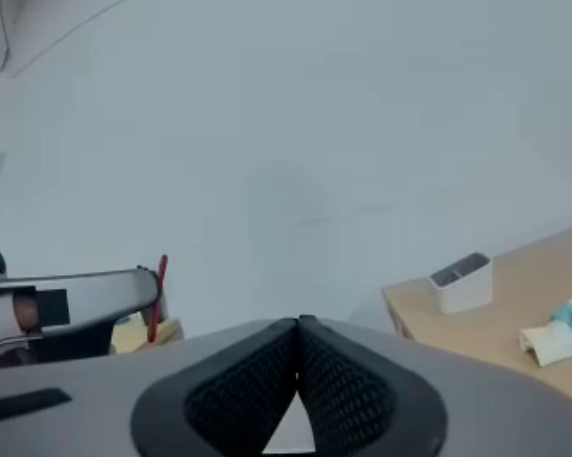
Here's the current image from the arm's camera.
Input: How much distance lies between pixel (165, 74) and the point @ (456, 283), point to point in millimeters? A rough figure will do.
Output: approx. 1067mm
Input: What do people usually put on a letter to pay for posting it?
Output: A postage stamp
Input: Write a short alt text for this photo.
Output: Gripper facing a pale wall, wooden table at right
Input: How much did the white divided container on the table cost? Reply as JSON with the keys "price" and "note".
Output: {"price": null, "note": "The photo doesn't show what the container cost."}
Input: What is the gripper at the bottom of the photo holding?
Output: Nothing
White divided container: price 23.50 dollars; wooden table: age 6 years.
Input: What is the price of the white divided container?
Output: 23.50 dollars
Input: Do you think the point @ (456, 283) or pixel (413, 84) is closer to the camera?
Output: the point @ (456, 283)
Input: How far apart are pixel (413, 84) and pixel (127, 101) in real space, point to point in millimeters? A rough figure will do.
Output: approx. 1018mm
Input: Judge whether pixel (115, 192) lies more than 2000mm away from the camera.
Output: no
